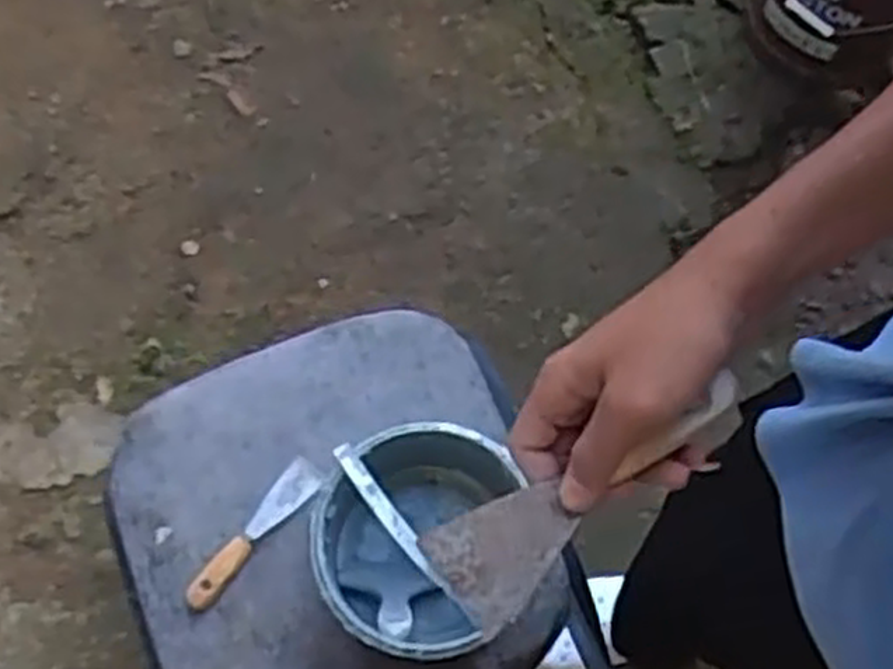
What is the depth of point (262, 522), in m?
1.034
